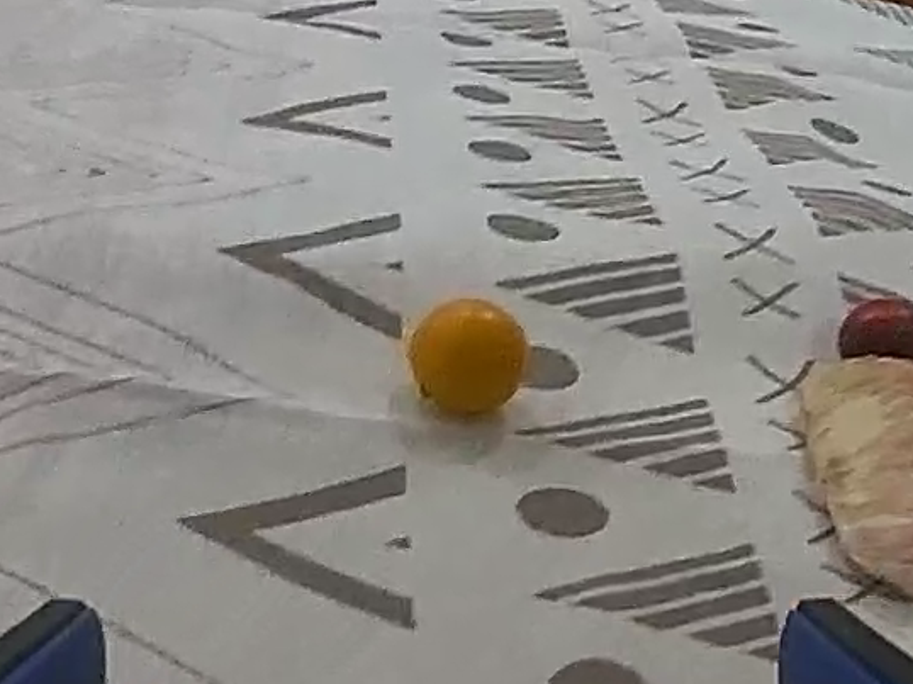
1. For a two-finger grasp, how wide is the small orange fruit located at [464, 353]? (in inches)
approx. 1.0 in
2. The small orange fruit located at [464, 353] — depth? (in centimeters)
approx. 26.1 cm
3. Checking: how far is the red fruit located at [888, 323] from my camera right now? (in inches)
approx. 11.4 in
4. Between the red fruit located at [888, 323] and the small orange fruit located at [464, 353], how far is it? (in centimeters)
approx. 10.6 cm
